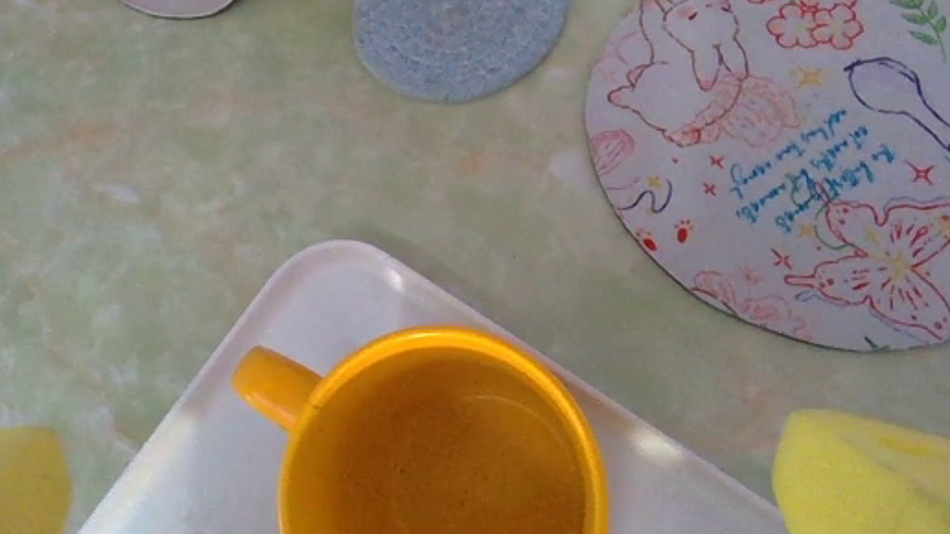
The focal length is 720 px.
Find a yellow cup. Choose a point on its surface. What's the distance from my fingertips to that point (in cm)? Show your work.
Where the fingertips would meet: at (419, 453), depth ≈ 9.3 cm
Yellow cup: at (444, 479), depth ≈ 25.7 cm
Ahead = object depth - fingertip depth = 25.7 - 9.3 = 16.4 cm
Right of the fingertips ≈ 1.2 cm
Down from the fingertips ≈ 7.4 cm
Distance = sqrt(ahead^2 + right^2 + down^2) = sqrt(16.4^2 + 1.2^2 + 7.4^2) = 18.0 cm
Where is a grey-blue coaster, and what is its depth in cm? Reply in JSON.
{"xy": [461, 10], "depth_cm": 34.9}
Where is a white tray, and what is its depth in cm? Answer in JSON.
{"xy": [186, 525], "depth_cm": 27.7}
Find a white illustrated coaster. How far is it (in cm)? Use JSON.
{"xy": [788, 105], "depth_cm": 29.4}
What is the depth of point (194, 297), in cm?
32.0
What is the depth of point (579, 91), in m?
0.320
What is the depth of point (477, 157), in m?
0.318
